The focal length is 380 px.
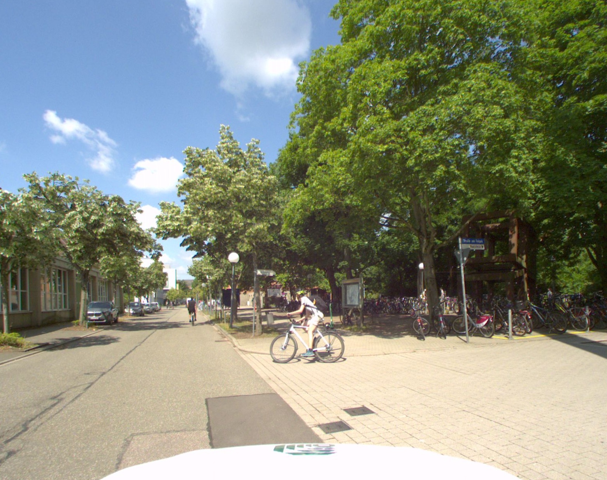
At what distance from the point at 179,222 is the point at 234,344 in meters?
10.2

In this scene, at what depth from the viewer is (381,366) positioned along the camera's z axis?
7.67m

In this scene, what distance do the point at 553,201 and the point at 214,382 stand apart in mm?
11898

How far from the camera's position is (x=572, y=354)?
7917 millimetres

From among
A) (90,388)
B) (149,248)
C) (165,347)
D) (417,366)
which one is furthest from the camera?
(149,248)

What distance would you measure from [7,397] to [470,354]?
9077 mm

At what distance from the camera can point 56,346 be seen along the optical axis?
44.5 feet

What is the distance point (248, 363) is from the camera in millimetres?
8736

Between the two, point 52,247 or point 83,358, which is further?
point 52,247

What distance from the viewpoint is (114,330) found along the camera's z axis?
2132cm

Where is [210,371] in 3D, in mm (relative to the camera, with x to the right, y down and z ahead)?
(-2017, 2790, 7780)

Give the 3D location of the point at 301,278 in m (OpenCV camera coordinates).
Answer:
(-0.29, 5.26, 51.08)

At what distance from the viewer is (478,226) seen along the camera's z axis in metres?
18.3

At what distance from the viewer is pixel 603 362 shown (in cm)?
710

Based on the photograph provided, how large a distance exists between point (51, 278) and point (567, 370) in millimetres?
29967

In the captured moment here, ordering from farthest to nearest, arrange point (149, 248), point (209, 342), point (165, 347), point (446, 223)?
point (446, 223) → point (149, 248) → point (209, 342) → point (165, 347)

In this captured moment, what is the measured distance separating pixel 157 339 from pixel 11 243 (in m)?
5.86

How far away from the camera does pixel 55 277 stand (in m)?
27.3

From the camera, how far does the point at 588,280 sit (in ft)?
130

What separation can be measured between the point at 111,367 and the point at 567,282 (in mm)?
42091

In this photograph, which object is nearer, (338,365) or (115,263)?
(338,365)

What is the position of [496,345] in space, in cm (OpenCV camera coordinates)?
(493, 267, 939)

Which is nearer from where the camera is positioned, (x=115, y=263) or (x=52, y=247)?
(x=52, y=247)
